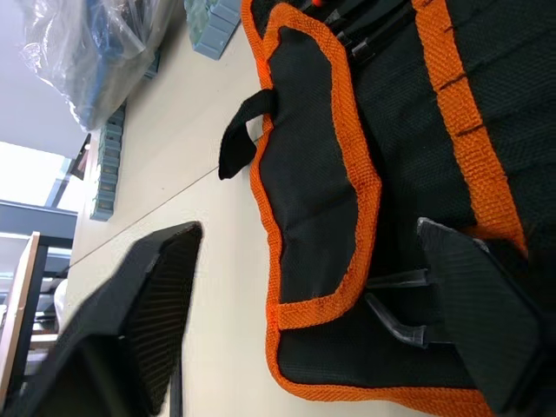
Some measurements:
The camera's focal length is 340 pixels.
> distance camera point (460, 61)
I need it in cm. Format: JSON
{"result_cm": 10.1}
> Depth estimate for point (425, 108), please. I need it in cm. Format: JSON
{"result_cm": 10.8}
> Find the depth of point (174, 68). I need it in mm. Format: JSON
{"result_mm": 350}
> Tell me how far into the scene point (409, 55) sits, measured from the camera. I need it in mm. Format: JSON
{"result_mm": 115}
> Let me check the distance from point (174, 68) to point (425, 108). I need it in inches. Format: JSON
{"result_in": 12.1}
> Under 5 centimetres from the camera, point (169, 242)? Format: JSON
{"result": false}
